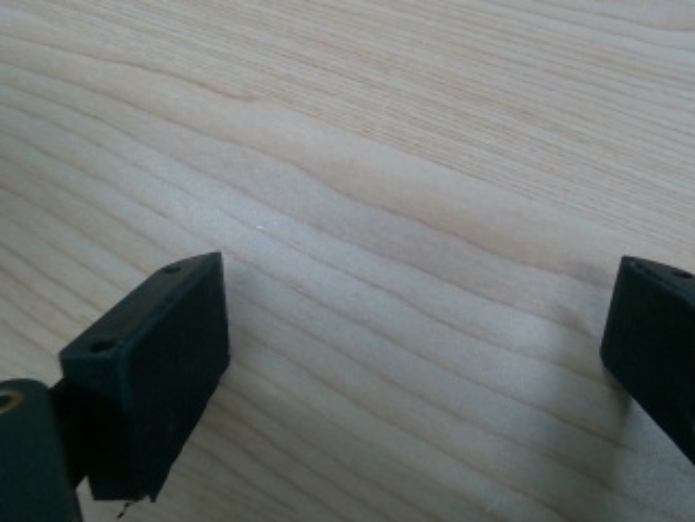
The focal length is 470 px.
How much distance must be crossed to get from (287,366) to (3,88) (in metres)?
0.122

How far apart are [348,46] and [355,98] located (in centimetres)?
2.2

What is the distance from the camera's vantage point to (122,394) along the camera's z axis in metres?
0.060

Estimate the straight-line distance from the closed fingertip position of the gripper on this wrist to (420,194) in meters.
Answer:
0.024

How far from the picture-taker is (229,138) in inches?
5.11

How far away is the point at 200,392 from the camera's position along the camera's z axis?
0.081 meters

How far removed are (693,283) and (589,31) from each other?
0.345 ft

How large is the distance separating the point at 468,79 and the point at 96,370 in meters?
0.121

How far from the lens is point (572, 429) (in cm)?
9.2

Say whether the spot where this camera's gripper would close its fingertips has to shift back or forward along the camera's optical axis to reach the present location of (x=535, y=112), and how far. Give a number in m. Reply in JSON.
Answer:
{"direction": "forward", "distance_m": 0.018}

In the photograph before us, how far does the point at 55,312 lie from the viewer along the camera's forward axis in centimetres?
10.9

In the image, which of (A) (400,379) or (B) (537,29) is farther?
(B) (537,29)

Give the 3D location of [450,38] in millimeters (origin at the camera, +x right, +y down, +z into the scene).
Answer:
(32, -69, 144)

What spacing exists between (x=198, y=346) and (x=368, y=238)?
4.9cm

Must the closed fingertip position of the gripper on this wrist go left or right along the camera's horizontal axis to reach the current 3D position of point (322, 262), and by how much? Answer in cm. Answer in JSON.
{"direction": "left", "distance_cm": 2.0}

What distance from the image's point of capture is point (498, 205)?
11.6 centimetres

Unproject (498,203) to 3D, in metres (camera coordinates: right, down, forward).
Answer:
(0.038, -0.014, 0.116)

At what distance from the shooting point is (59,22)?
15.5cm

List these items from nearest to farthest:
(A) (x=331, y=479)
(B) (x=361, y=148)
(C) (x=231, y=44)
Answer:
(A) (x=331, y=479)
(B) (x=361, y=148)
(C) (x=231, y=44)

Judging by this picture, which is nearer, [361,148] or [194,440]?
[194,440]

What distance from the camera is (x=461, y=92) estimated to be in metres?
0.134

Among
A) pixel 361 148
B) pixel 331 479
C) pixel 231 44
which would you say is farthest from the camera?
pixel 231 44

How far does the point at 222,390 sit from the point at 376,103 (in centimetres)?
8.6

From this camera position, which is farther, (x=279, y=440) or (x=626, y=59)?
(x=626, y=59)

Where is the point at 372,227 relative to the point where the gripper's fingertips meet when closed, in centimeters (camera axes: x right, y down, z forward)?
(-0.8, -1.5, 0.3)

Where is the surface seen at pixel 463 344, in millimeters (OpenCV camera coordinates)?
(25, 18, 100)

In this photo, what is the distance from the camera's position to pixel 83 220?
12.0 centimetres
